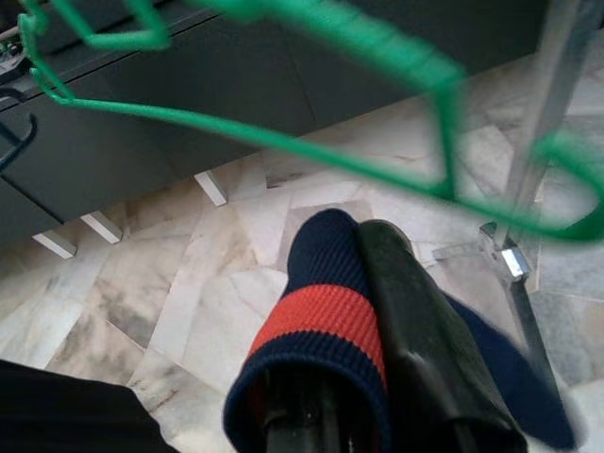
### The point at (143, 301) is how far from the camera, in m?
About 1.069 m

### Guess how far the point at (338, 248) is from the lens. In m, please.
About 0.076 m

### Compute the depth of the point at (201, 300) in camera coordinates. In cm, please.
About 100.3 cm

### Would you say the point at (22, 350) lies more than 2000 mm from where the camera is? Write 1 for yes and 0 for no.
0

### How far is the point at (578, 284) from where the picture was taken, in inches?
About 28.7 in

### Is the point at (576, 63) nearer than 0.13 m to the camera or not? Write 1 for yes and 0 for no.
0

